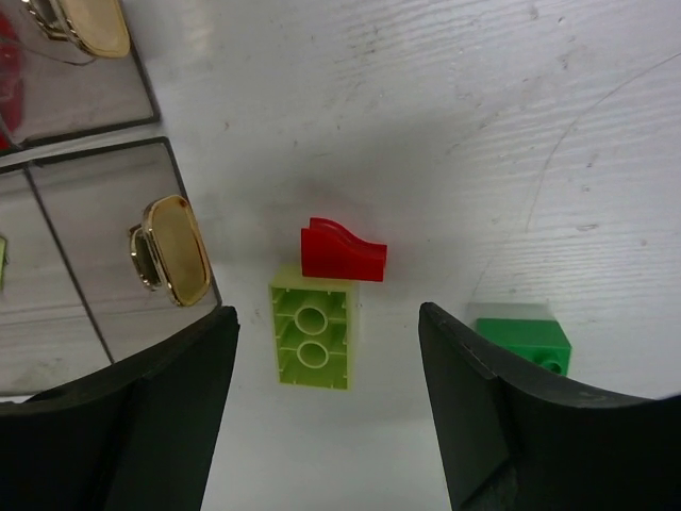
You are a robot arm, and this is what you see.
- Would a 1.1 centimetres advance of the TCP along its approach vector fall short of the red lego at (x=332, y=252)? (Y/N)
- Y
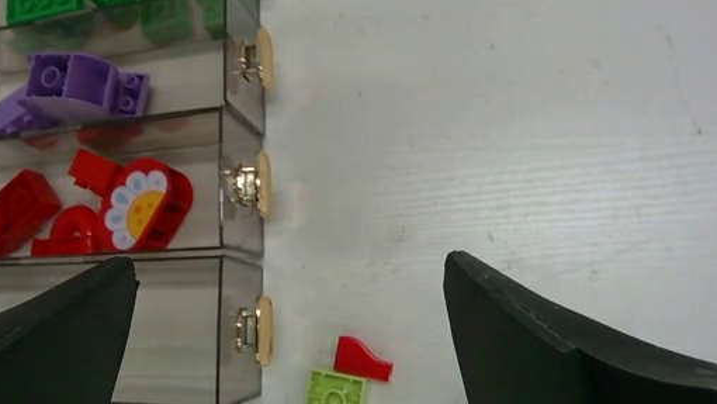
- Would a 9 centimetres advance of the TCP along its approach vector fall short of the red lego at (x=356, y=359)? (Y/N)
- N
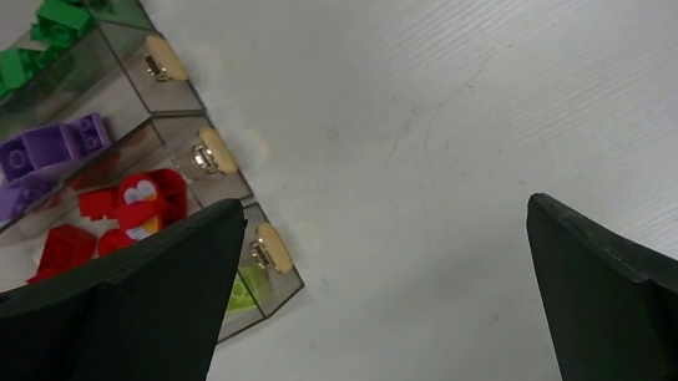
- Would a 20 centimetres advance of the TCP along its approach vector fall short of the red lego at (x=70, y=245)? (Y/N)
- N
